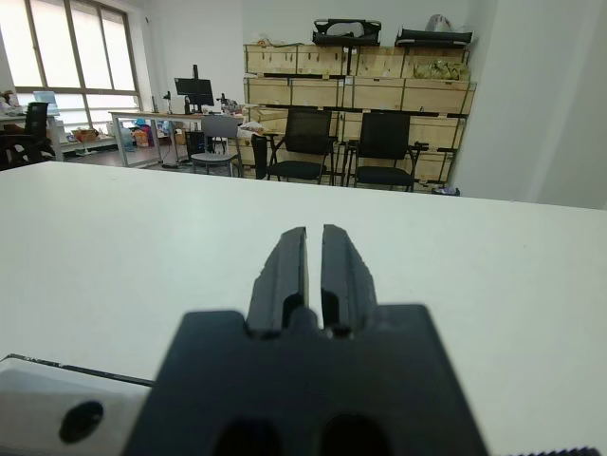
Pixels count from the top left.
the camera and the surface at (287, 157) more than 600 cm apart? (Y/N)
N.
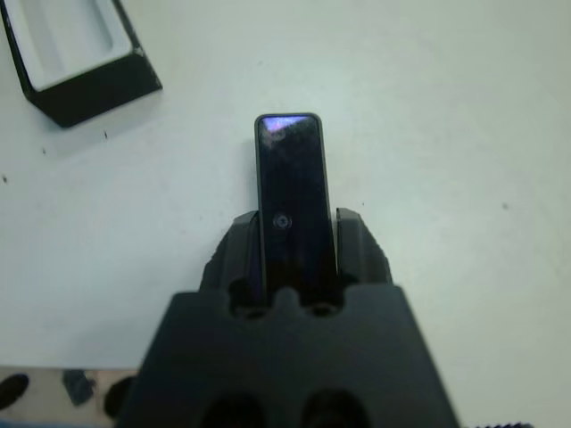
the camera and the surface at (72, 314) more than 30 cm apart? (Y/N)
N.
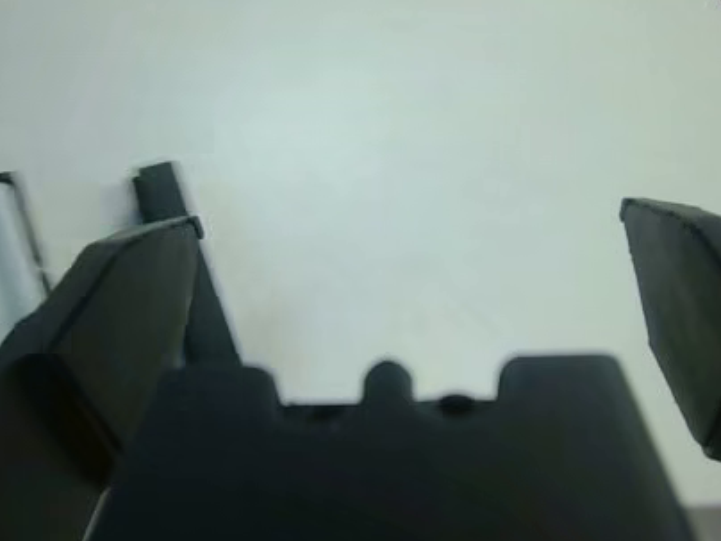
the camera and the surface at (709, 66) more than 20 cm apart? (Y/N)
Y.
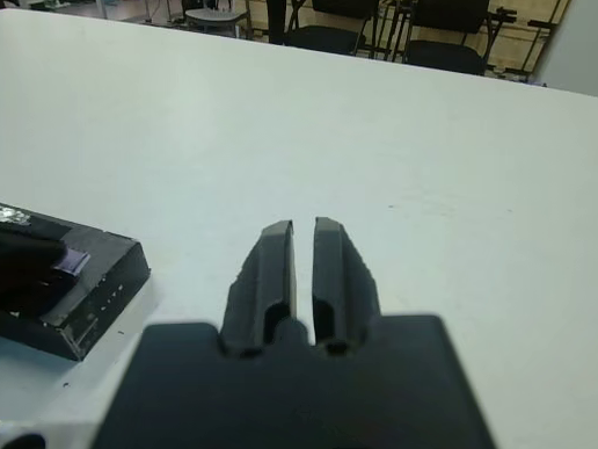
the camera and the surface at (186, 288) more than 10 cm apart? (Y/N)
Y.
